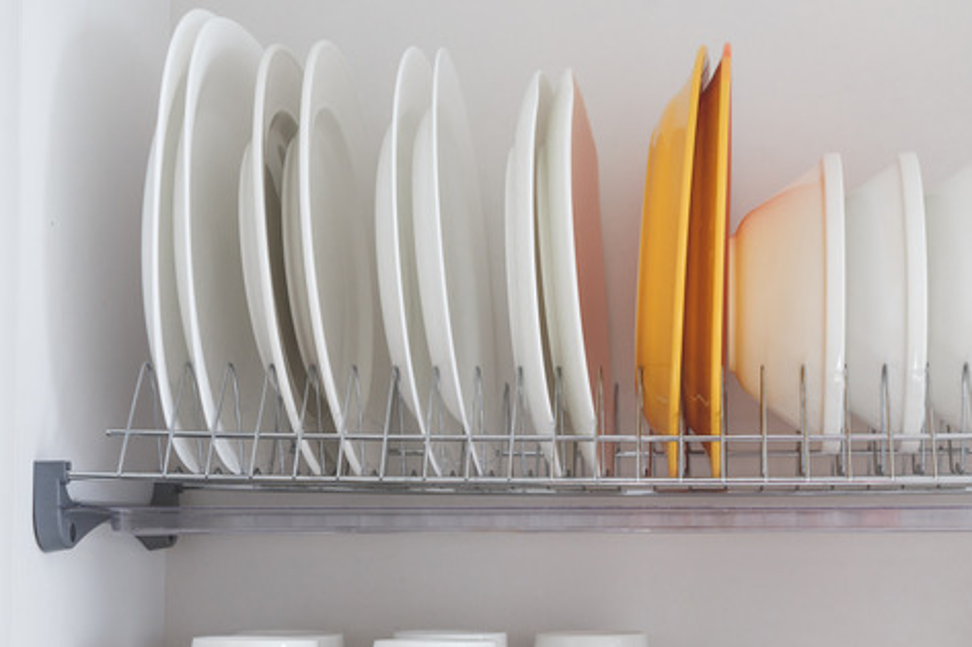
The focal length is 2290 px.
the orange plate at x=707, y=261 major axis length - 0.23 metres.
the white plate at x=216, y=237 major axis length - 0.25 metres.
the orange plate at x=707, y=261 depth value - 1.25 metres.
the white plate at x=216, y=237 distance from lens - 1.28 metres.
